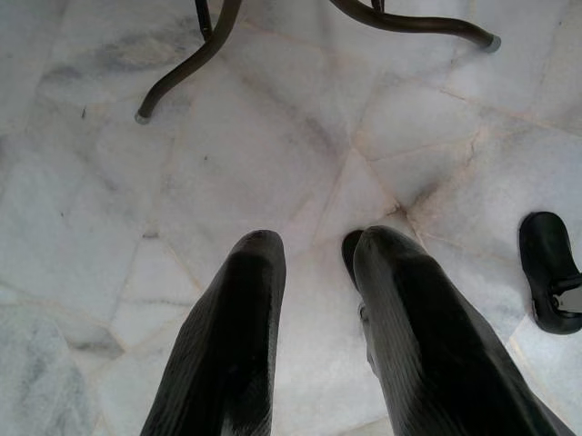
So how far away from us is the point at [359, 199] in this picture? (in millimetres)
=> 648 mm
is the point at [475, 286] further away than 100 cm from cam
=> No
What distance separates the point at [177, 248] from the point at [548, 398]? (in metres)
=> 0.676 m
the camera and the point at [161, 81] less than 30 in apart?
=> Yes
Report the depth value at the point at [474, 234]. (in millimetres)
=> 621 mm
